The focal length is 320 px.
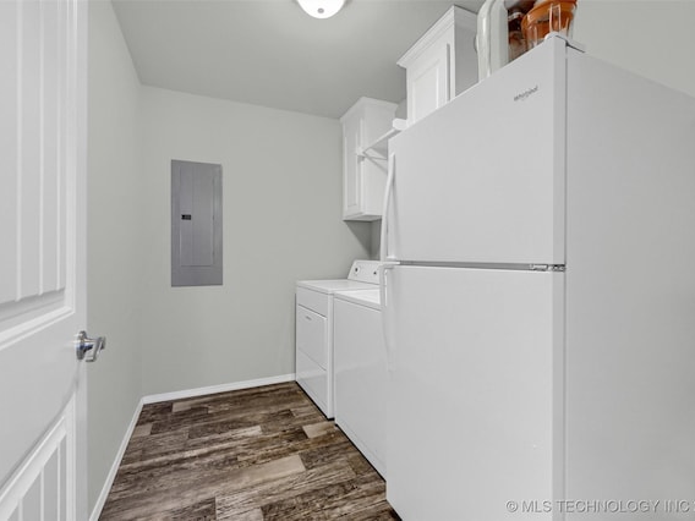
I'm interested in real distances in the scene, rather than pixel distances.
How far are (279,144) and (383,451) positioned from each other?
2472mm

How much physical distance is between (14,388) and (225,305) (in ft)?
7.62

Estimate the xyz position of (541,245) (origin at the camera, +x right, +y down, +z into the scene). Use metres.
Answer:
(0.46, -0.04, 0.79)

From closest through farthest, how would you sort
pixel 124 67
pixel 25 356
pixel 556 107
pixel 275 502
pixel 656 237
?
1. pixel 25 356
2. pixel 556 107
3. pixel 656 237
4. pixel 275 502
5. pixel 124 67

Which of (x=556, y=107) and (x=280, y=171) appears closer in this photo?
(x=556, y=107)

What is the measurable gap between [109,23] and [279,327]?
2.28m

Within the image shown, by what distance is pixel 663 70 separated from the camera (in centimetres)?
120

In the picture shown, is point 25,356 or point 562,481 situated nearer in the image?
point 25,356

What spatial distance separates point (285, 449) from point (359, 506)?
0.60 metres

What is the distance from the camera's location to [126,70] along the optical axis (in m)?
1.95

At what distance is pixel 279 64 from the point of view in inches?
85.5

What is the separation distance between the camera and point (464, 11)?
5.53 ft

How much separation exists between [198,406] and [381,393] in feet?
5.17

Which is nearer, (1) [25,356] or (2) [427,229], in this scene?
(1) [25,356]

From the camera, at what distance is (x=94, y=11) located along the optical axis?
1.38 meters

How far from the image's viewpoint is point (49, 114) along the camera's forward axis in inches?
22.0

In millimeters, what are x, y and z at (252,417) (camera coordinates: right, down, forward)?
(-672, 1106, 2237)

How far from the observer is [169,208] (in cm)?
249

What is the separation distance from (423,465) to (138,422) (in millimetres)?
2007

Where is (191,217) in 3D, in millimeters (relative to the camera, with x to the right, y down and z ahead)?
(-1267, -351, 2556)

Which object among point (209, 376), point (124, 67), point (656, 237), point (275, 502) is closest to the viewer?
point (656, 237)

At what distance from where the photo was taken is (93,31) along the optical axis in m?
1.36

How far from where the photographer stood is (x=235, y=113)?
106 inches
